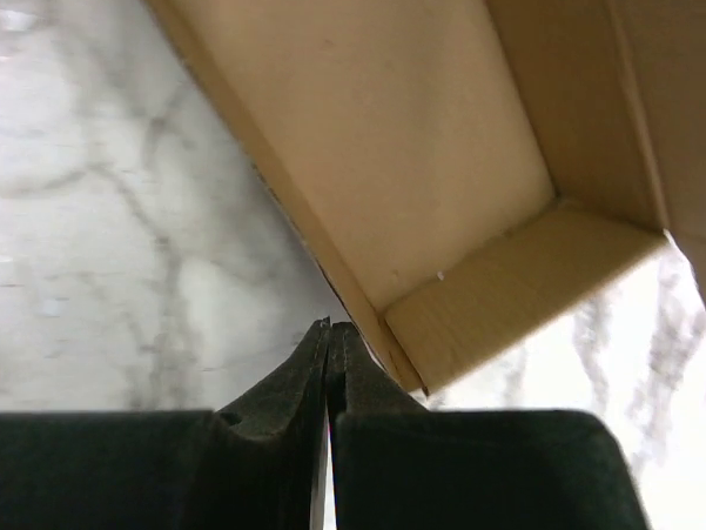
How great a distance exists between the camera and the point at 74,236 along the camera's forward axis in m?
0.14

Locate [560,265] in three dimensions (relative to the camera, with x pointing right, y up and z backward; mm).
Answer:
(73, 0, -162)

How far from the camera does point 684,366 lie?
268 mm

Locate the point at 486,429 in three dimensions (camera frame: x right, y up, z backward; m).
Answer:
(0.010, -0.012, -0.033)

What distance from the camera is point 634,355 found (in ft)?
0.82

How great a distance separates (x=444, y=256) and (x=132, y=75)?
0.13 m

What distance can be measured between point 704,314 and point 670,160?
19.2 centimetres

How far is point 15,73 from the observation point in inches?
5.11

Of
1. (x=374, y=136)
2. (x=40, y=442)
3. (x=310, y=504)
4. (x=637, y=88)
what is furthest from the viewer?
(x=374, y=136)

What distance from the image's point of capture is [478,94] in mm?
174

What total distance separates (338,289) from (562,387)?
147 millimetres

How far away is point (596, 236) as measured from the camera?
0.539 feet

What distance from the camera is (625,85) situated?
0.13 metres

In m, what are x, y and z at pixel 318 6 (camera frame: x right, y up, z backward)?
(-0.011, 0.085, -0.152)

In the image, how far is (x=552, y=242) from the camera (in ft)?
0.57

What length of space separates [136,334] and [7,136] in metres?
0.07

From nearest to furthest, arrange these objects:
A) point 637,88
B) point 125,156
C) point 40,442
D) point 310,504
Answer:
point 40,442 → point 310,504 → point 637,88 → point 125,156

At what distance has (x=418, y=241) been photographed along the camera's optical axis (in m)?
0.18

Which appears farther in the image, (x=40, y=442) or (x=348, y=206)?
(x=348, y=206)

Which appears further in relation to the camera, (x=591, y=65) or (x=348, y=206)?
(x=348, y=206)

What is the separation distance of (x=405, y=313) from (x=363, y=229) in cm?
3.6

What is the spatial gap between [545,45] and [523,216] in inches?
2.65

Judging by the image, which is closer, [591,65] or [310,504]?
[310,504]
